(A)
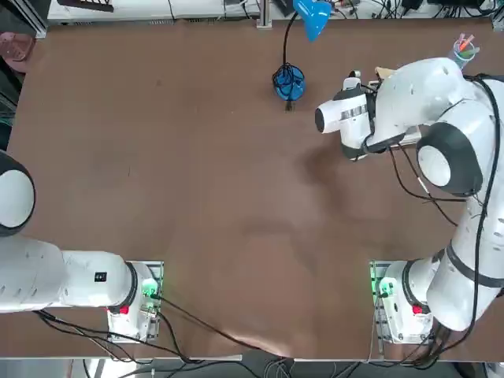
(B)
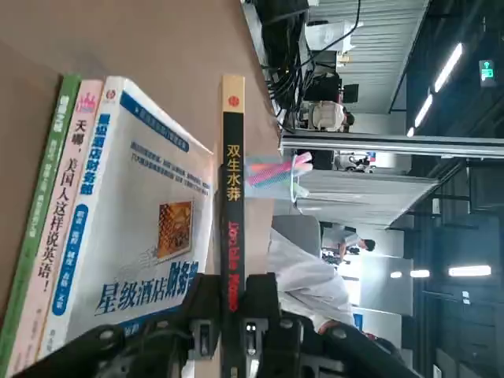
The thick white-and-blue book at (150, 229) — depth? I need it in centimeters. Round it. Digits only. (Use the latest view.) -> 22
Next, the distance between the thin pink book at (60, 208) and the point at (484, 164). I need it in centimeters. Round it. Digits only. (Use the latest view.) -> 509
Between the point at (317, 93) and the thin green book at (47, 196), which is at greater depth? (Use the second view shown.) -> point at (317, 93)
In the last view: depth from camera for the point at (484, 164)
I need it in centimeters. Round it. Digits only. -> 409
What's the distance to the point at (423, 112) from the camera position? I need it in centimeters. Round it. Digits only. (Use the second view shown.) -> 506
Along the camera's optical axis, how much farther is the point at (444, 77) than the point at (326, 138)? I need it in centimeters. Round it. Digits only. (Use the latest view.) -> 364
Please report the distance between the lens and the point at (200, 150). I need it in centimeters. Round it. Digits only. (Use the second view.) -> 29
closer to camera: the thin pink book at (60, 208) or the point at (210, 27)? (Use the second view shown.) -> thin pink book at (60, 208)
